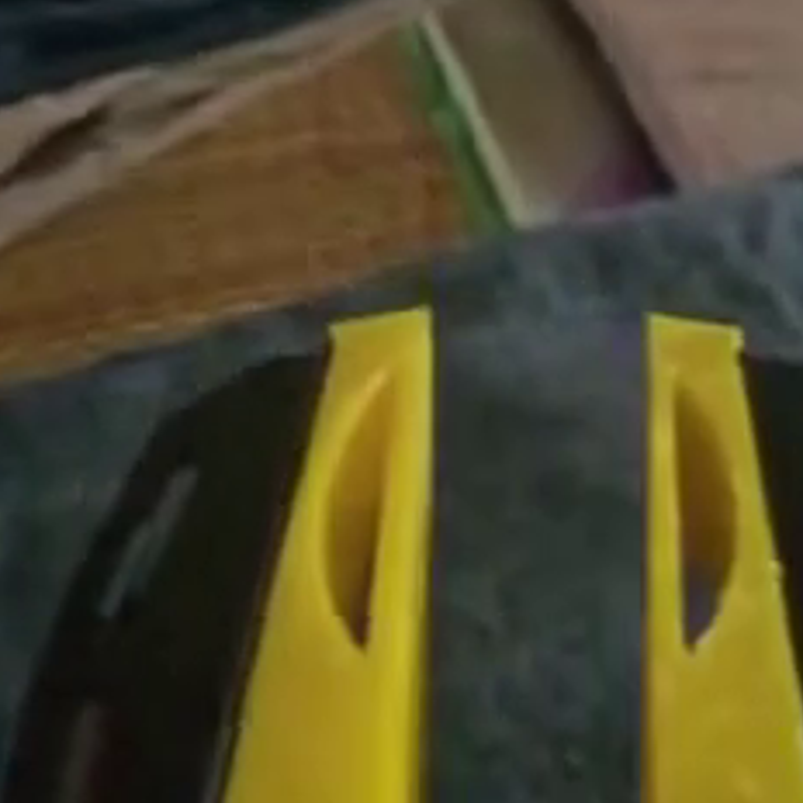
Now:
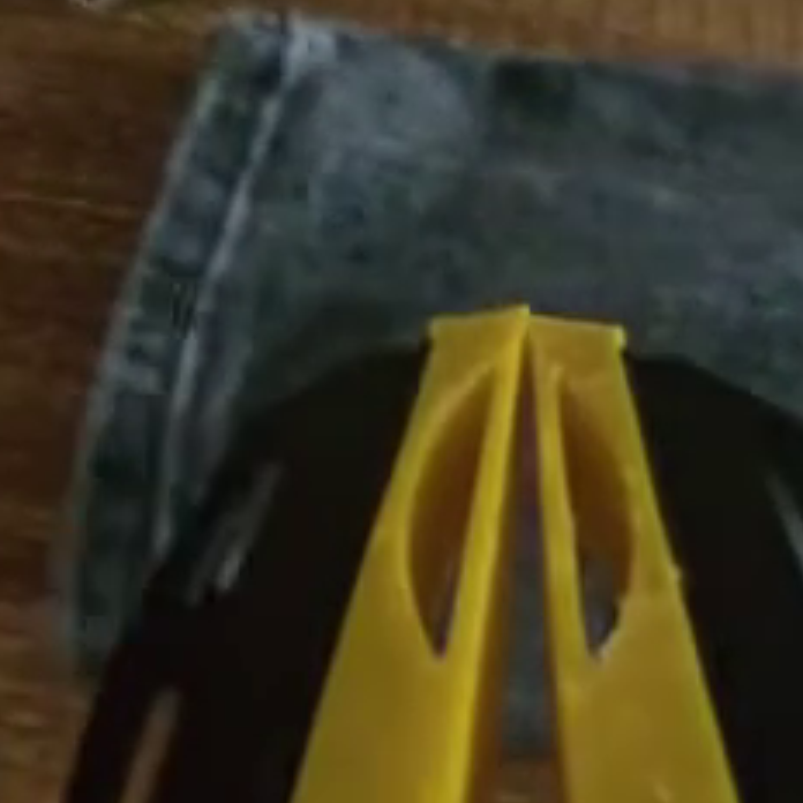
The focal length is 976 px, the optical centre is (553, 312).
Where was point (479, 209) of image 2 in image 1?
[71, 506]
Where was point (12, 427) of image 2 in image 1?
out of view
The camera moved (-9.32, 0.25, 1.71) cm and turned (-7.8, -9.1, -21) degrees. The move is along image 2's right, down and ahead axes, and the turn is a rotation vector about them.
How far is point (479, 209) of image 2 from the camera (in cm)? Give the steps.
Match in image 1: (71, 506)
Lens distortion: too large to triangulate
Depth ≈ 30.7 cm
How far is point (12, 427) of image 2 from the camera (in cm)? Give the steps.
Match in image 1: out of view, so can't triangulate
Depth ≈ 25.1 cm
